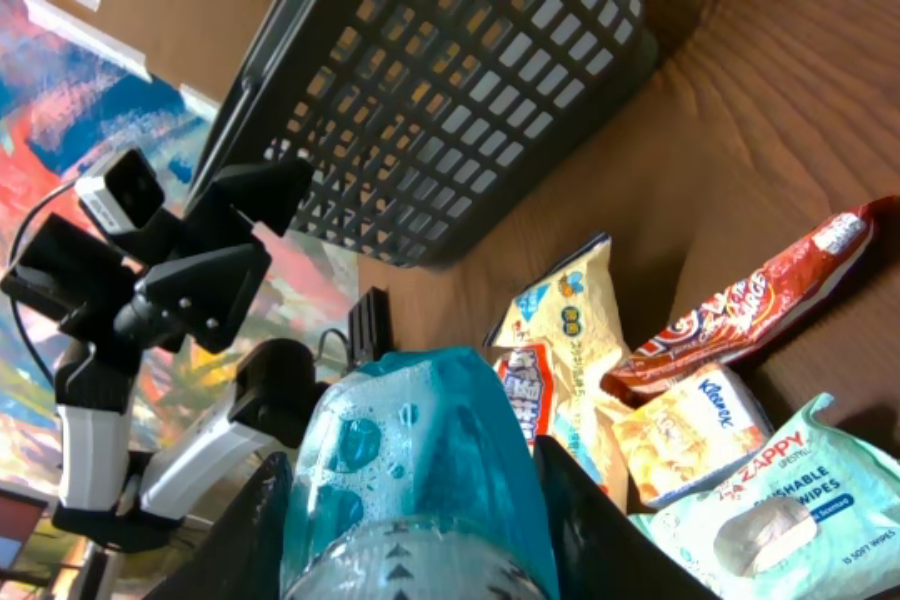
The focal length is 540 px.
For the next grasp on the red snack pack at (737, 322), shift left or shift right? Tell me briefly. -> That's right.
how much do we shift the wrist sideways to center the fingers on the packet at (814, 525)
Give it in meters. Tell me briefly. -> Estimate: 0.171 meters to the right.
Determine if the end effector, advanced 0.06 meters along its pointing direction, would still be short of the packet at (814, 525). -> yes
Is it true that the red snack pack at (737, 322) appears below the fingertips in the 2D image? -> No.
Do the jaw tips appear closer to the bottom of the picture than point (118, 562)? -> No.
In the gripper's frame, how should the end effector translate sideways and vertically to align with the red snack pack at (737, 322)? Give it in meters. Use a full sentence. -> The gripper should go 0.182 meters to the right and 0.061 meters down.
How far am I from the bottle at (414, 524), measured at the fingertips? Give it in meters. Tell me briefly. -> Roughly 0.027 meters.
